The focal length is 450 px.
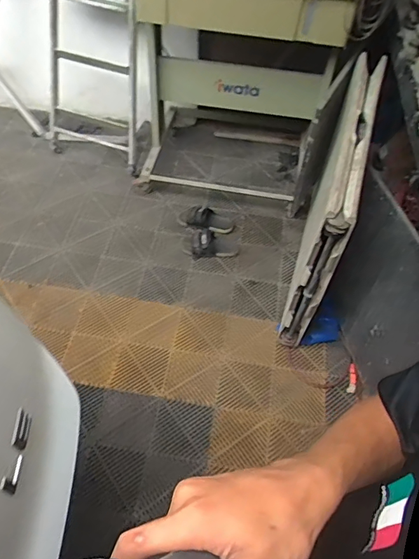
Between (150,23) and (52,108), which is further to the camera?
(52,108)

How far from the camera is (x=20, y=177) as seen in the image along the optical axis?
7.005 ft

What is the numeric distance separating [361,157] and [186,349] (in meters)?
0.888

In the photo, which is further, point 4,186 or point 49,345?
point 4,186

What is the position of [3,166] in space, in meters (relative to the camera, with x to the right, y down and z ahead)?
(-0.997, -0.548, 2.162)

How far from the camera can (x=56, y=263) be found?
1877mm

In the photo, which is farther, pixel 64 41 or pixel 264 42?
pixel 64 41

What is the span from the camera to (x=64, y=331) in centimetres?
168.8

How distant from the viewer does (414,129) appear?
1.252m

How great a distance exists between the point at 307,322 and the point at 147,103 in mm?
1265

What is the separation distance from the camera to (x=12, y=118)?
7.681 ft

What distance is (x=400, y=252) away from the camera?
125.5 centimetres

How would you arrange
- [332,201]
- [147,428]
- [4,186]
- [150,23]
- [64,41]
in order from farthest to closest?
[4,186] > [64,41] > [150,23] > [147,428] > [332,201]

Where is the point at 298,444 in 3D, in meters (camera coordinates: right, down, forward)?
(0.287, 0.534, 1.452)

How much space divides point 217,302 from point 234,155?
34.70 inches

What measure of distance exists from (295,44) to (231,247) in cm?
80.0

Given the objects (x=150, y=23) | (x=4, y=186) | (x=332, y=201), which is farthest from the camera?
(x=4, y=186)

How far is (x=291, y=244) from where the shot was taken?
188.7 cm

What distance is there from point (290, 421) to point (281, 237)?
78.5 centimetres

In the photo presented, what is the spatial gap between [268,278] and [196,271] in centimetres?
29.9

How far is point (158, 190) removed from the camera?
203.4cm

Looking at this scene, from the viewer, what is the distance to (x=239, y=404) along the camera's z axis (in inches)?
60.16

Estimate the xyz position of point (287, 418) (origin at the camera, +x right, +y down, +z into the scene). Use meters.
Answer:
(0.257, 0.461, 1.487)
